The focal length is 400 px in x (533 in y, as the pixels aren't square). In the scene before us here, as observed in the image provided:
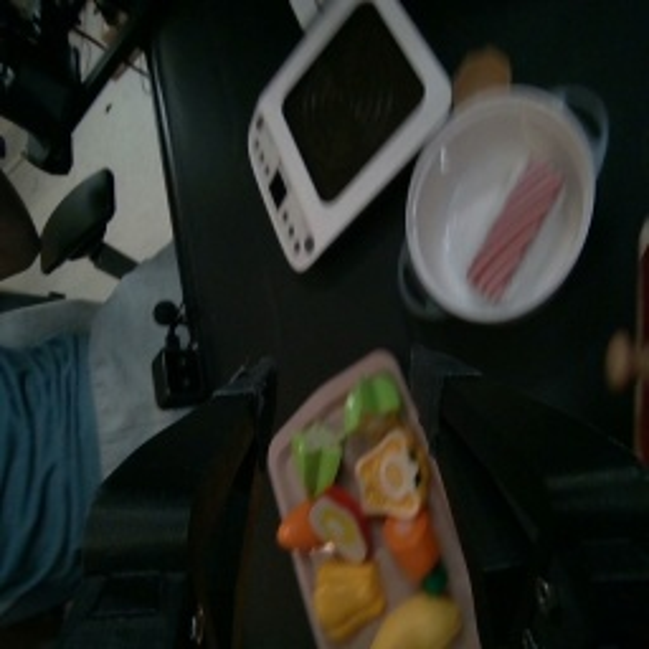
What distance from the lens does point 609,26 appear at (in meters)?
0.280

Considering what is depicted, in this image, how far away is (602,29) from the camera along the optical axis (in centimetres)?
28.2

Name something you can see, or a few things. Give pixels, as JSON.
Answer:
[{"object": "pink tray", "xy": [302, 427]}, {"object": "banana", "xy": [419, 622]}]

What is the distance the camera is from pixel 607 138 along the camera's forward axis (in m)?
0.272
